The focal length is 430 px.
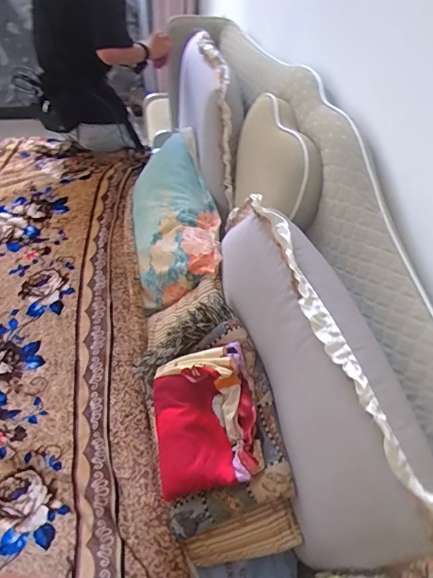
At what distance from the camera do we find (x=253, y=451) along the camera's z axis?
2.857 feet

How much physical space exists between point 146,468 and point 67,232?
0.879 meters

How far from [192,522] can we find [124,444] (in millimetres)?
243

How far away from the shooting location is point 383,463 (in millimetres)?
600

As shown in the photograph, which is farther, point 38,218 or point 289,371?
point 38,218

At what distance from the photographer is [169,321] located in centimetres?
121.0

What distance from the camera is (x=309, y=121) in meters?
1.087

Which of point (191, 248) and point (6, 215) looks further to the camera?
point (6, 215)

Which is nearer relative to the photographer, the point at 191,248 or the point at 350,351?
the point at 350,351

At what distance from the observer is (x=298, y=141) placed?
40.90 inches

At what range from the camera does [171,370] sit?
0.990 m

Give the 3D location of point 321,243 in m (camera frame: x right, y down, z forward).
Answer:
(0.250, -0.109, 0.999)

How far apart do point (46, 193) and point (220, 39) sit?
3.463 feet

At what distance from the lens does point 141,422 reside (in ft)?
3.414

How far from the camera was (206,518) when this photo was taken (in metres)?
0.868

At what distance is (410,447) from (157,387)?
0.576m

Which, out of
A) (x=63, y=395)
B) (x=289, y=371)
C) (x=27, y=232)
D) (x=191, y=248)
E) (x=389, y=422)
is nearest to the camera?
(x=389, y=422)

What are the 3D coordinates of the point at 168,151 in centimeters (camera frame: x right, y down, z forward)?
(-17.2, -49.8, 155.9)

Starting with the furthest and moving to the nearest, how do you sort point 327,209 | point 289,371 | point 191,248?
point 191,248
point 327,209
point 289,371

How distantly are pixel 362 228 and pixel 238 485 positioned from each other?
1.908 ft

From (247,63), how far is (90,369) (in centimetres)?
159.7

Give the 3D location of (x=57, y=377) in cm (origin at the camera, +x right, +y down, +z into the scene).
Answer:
(-41.1, 23.0, 114.6)

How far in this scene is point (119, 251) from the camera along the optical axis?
4.681 ft
